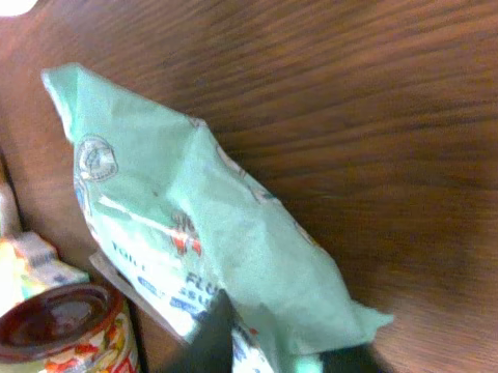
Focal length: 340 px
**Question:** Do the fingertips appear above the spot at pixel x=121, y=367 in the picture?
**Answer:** Yes.

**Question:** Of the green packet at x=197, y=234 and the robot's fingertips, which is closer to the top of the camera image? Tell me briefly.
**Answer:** The green packet at x=197, y=234 is closer to the top edge than the robot's fingertips.

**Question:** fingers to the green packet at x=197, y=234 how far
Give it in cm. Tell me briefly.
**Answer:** 3.0 cm in a straight line.

